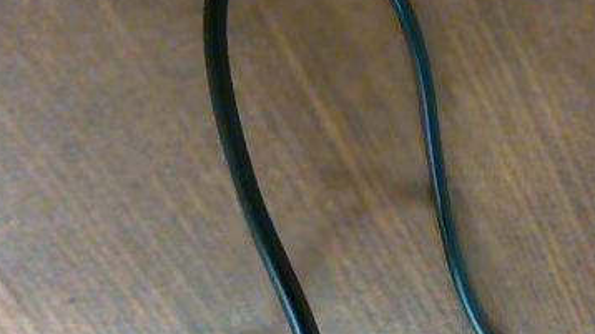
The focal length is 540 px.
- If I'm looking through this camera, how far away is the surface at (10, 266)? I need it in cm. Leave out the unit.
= 12.9
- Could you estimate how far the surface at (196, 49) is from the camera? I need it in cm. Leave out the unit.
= 12.0
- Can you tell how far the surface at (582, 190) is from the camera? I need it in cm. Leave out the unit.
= 12.4
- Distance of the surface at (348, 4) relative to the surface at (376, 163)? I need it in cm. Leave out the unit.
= 3.5
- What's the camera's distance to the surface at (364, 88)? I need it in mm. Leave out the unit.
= 120
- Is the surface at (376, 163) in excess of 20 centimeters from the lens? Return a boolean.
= False
